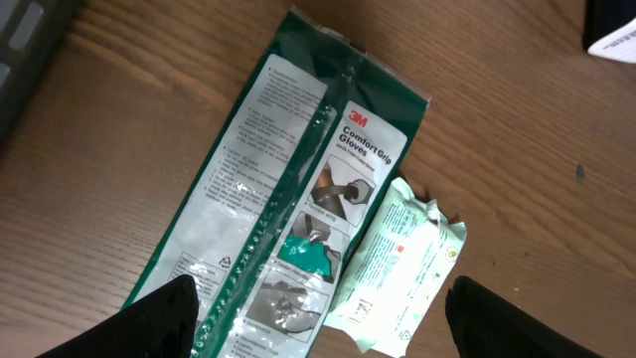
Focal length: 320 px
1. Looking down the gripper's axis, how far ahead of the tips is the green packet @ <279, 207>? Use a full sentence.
Measured along the approach axis, the fingertips are short of the green packet @ <279, 207> by 5.3 inches.
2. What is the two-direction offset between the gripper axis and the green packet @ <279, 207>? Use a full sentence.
To center the green packet @ <279, 207> on the tool axis, the gripper moves 1.2 inches left and 2.0 inches down.
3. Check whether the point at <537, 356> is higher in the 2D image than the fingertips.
No.
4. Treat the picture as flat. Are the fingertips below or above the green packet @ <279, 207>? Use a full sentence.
The fingertips appear below the green packet @ <279, 207> in the picture.
